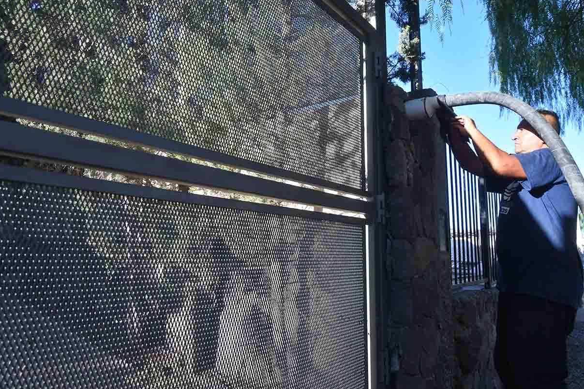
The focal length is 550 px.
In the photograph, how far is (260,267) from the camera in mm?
1937

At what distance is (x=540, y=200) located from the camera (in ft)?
9.48

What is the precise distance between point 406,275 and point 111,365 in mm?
1981

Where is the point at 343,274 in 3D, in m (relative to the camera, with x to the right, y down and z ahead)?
(0.24, 0.37, 2.53)

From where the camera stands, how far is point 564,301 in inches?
108

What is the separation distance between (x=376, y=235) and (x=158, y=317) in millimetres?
1635

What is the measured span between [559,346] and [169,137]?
2227mm

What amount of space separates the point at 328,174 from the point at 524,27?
15.4 feet

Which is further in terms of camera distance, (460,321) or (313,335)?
(460,321)

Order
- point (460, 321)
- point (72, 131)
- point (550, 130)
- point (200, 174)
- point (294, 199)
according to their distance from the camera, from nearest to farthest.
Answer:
point (72, 131) → point (200, 174) → point (294, 199) → point (550, 130) → point (460, 321)

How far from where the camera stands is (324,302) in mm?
2325

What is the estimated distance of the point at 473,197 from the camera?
17.4 ft

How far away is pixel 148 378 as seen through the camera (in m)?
1.45

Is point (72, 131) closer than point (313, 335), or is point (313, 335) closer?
point (72, 131)

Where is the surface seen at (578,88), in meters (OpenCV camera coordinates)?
(3.36, -1.24, 6.48)

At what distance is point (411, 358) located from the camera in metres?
2.99

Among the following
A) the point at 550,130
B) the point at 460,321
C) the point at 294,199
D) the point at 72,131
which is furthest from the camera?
the point at 460,321

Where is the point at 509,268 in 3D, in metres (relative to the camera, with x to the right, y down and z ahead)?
(1.15, 0.39, 2.93)

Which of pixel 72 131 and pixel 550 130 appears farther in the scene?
pixel 550 130

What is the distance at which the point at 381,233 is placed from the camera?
296 centimetres

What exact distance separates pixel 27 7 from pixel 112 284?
2.22ft

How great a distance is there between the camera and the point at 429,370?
308cm

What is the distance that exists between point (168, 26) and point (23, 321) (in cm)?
92
